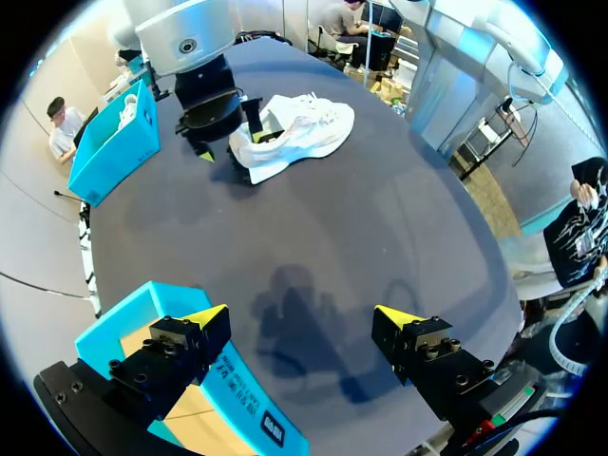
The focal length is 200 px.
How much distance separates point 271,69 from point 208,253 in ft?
2.150

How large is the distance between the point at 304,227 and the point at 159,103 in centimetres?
76.4

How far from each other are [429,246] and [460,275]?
0.349 feet

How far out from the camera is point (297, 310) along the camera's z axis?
0.312m

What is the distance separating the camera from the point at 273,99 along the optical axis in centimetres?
32.0

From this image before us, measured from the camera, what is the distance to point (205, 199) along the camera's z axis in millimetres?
372

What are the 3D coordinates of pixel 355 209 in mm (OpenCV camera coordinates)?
(101, -44, 368)

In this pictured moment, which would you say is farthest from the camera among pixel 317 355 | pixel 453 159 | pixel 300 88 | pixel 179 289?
pixel 453 159

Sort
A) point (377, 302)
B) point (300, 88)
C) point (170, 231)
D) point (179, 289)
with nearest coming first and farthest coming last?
point (179, 289) → point (377, 302) → point (170, 231) → point (300, 88)

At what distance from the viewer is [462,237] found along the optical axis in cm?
35.5

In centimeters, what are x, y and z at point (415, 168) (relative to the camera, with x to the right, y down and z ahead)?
(26.8, -15.2, 40.5)

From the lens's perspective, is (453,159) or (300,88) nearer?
(300,88)

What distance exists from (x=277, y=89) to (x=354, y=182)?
388mm

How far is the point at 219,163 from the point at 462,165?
194.1cm

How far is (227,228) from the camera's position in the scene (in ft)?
1.161

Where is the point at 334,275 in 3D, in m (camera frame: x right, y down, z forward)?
(0.055, 0.071, 0.331)

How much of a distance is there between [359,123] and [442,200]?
0.277 metres

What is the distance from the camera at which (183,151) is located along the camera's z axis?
41.6cm

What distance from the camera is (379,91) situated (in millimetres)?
1649

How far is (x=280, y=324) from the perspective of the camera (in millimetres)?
304

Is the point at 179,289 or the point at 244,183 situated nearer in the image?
the point at 179,289

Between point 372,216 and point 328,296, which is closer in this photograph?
point 328,296

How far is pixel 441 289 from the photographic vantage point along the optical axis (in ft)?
1.053
